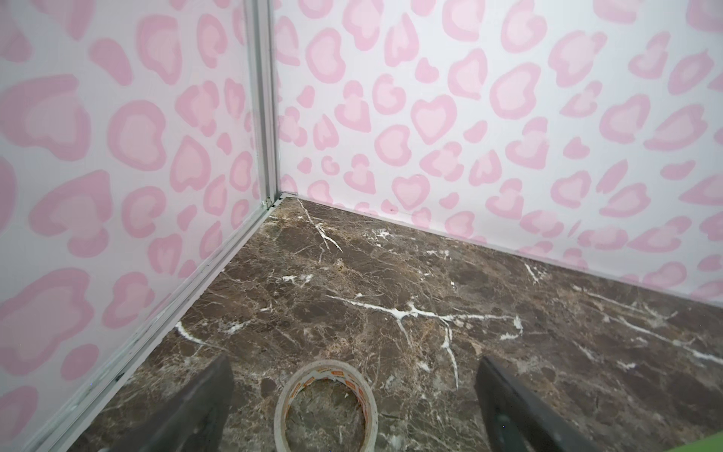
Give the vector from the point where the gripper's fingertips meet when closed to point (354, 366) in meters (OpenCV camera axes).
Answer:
(0.004, 0.097, 0.190)

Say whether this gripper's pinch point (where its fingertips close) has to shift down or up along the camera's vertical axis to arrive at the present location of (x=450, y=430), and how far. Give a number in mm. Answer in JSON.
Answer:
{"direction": "down", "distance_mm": 138}

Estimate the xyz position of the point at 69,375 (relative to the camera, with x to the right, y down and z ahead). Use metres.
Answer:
(-0.293, 0.145, 0.261)

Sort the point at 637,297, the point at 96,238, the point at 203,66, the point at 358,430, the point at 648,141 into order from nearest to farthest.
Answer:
the point at 358,430
the point at 96,238
the point at 203,66
the point at 648,141
the point at 637,297

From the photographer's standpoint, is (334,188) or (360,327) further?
(334,188)

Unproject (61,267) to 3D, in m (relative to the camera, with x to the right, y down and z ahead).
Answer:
(-0.272, 0.036, 0.236)

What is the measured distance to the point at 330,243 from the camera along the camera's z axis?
437 mm

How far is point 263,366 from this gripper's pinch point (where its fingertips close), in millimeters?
220

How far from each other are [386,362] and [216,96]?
41.1 cm

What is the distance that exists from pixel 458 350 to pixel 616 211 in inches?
15.19

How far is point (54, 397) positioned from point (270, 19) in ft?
1.682

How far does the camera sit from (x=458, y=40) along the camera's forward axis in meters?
0.368

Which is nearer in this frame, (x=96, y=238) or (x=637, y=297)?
(x=96, y=238)

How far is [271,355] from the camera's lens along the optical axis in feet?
0.924

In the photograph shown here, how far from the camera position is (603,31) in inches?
13.01

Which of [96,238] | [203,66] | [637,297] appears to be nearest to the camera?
[96,238]

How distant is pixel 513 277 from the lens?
0.430 m

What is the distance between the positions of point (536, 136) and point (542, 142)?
0.014 meters

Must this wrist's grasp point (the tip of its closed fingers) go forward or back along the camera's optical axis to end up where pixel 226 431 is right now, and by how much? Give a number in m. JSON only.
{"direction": "forward", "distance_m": 0.132}

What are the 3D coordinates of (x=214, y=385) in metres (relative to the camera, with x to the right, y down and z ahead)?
(-0.044, 0.049, 0.082)

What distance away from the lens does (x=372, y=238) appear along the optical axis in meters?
0.458

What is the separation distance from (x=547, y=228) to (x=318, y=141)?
46.5 centimetres

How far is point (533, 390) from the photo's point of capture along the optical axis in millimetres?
289

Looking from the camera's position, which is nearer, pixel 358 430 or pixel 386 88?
pixel 358 430

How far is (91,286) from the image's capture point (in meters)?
0.265

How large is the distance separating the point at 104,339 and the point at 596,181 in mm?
729

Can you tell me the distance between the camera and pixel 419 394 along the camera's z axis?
0.271 metres
